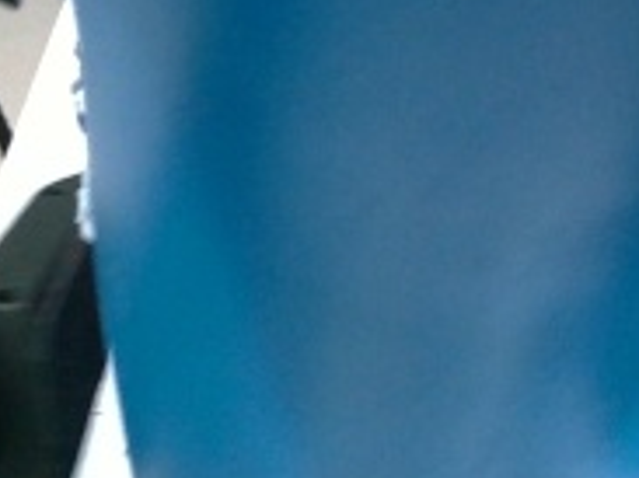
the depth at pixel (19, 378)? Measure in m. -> ~0.070 m
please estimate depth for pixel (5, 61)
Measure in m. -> ~1.479 m
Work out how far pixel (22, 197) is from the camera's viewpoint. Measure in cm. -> ~30.3 cm
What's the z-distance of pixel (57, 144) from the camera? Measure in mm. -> ~326 mm
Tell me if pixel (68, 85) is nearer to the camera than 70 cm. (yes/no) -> Yes
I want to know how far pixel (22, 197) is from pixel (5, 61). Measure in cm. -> ~133.2 cm
